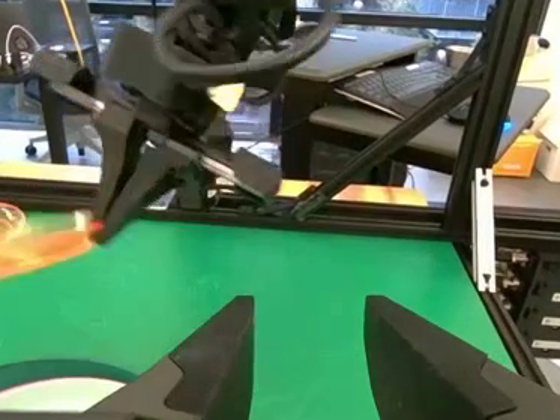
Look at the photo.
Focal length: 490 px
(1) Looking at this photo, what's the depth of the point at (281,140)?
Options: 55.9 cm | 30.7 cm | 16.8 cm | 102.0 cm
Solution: 102.0 cm
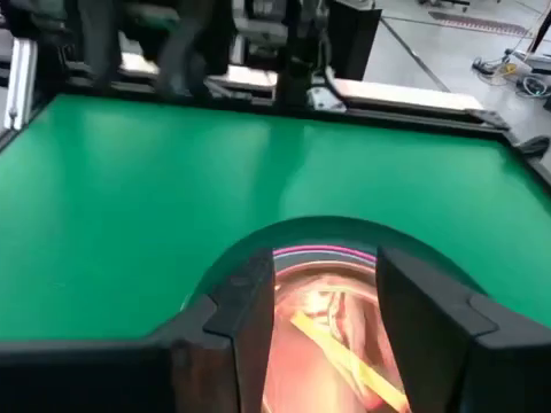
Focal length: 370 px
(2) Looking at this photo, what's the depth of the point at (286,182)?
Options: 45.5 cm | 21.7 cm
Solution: 45.5 cm
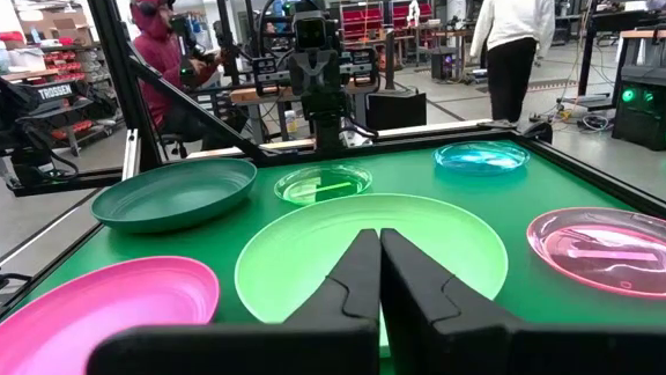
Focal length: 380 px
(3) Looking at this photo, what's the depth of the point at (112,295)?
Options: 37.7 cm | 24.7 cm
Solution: 37.7 cm
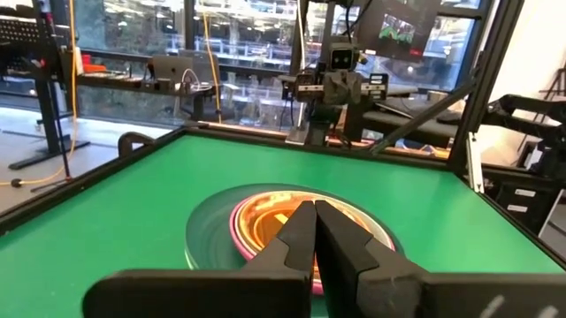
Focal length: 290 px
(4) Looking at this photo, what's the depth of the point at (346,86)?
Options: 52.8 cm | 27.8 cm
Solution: 52.8 cm
